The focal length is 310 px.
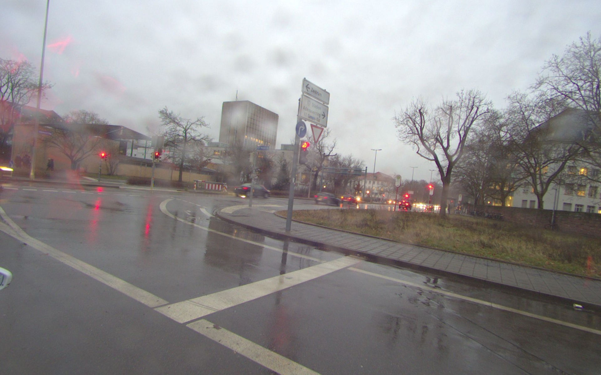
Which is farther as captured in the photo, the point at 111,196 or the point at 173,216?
the point at 111,196

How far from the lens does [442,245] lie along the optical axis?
34.9 feet

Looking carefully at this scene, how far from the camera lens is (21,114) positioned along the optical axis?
12477 millimetres

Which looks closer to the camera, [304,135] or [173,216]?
[304,135]

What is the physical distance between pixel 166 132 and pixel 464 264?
177ft

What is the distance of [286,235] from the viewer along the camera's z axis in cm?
1018

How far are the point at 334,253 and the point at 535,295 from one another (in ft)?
15.1

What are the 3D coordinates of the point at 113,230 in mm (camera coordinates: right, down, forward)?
(-4738, 833, 7773)

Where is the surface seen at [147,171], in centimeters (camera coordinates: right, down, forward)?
(-2937, -453, 5875)

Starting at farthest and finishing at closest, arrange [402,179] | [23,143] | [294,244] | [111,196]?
1. [402,179]
2. [111,196]
3. [23,143]
4. [294,244]

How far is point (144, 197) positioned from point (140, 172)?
46.4 m

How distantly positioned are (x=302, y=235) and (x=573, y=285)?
23.7ft

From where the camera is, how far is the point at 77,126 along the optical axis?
37.0 metres

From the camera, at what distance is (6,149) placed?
1007 cm

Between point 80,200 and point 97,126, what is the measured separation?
103ft

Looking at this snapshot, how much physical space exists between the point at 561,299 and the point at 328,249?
541cm

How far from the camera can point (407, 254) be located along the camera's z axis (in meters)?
9.10

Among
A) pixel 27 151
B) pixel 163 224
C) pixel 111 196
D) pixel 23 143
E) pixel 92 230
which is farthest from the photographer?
pixel 111 196

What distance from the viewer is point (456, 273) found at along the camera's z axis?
747 cm

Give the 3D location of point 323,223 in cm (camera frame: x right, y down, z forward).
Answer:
(91, 114, 1304)

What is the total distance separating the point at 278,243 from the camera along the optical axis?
904 centimetres

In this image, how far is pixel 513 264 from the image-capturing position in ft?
30.2

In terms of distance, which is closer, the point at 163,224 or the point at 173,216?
the point at 163,224
